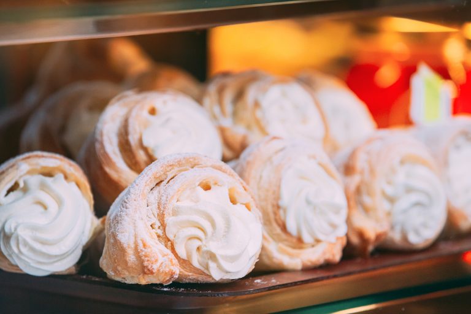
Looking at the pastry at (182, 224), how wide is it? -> For the pastry at (182, 224), the width is 6.0 centimetres.
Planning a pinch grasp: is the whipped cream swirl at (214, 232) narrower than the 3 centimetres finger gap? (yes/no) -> No
